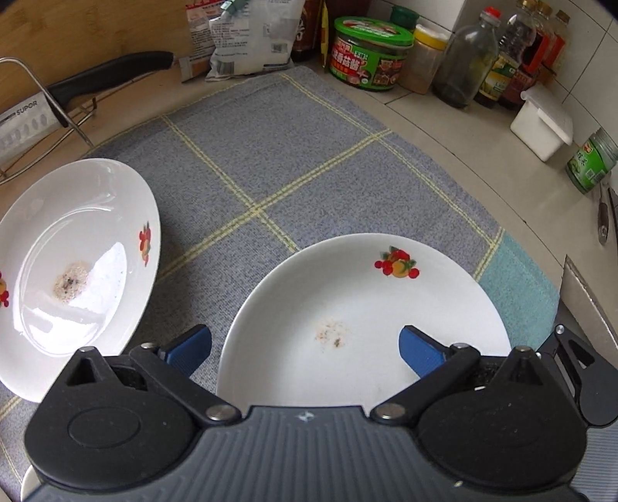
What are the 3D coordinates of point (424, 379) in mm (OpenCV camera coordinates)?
(34, 35, 72)

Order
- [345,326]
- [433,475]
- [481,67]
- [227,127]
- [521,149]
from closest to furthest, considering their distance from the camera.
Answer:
1. [433,475]
2. [345,326]
3. [227,127]
4. [481,67]
5. [521,149]

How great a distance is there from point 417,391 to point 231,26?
1.179 ft

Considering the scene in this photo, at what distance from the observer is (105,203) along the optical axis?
0.179m

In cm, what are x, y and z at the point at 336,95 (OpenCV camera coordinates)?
(3.5, -18.5, 29.0)

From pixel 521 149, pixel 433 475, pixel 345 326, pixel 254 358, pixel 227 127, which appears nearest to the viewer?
pixel 433 475

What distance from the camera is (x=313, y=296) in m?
0.167

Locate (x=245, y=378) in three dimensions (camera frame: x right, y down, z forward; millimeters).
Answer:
(-30, 60, 132)

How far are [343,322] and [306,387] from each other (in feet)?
0.149

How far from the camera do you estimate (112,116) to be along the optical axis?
243 millimetres

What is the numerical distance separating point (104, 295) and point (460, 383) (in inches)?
7.94

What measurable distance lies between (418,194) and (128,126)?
0.298 meters

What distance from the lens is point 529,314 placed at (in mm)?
200

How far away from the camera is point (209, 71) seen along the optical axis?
0.985 ft

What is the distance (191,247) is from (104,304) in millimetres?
74

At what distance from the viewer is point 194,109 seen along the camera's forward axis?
25.6 cm

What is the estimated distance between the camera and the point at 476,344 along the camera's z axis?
16.2 centimetres

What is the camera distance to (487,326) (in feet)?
0.524

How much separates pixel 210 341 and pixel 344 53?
34.2cm

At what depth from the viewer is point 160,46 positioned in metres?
0.202

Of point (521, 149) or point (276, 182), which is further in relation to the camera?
point (521, 149)

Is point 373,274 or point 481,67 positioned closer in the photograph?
point 373,274

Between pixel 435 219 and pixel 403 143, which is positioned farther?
pixel 403 143
